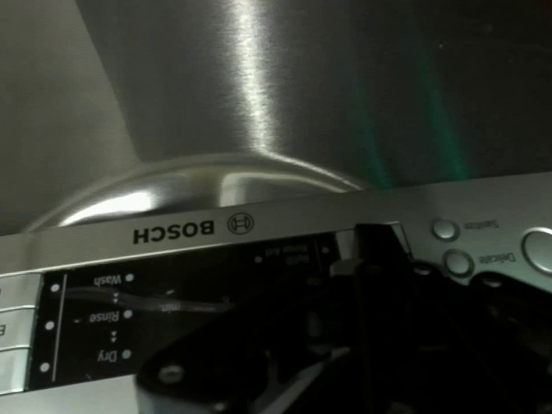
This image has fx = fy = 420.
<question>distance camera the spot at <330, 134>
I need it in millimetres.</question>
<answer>245 mm.</answer>
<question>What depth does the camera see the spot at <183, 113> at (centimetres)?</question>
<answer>26.0 cm.</answer>
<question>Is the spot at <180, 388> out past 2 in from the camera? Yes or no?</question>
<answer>Yes.</answer>
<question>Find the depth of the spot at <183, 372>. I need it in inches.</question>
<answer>3.4 in.</answer>
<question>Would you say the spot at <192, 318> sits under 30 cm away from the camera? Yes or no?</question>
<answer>Yes.</answer>
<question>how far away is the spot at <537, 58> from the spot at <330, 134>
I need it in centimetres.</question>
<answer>16.9 cm.</answer>
